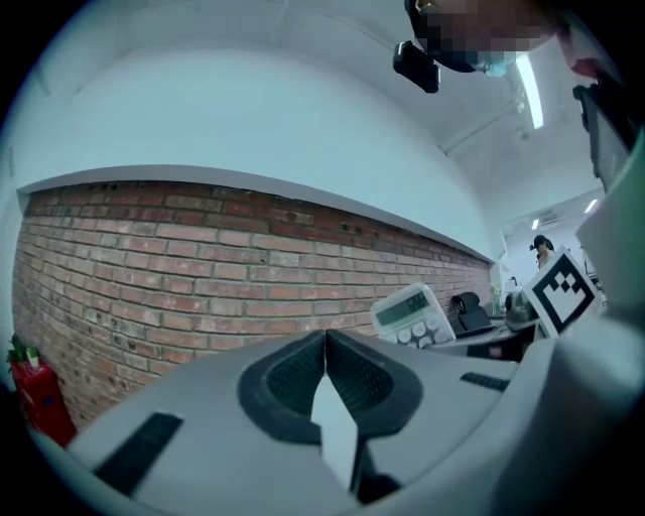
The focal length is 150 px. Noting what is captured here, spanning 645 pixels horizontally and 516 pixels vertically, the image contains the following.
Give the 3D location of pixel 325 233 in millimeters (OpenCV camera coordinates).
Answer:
(7, -98, 622)

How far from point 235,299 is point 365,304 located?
0.510 metres

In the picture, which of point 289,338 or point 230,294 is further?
point 230,294

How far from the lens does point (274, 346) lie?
0.081 meters

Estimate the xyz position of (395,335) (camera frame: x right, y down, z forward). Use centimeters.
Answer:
(9.7, 10.5, 18.0)

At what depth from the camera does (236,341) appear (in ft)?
1.352

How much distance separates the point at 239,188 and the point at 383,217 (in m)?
0.621

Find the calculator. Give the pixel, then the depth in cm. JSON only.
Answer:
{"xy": [411, 314], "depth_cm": 17.4}

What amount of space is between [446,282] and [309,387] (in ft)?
4.372

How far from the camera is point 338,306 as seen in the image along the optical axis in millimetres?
580

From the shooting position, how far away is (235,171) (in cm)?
38.3

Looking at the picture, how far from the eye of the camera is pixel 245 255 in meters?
0.481

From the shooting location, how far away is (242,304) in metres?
0.446

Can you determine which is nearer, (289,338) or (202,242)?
(289,338)

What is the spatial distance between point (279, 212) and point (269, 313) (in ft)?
1.222

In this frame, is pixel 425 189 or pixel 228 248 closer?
pixel 228 248

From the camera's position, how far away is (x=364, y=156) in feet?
2.085

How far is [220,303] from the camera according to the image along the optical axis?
418mm
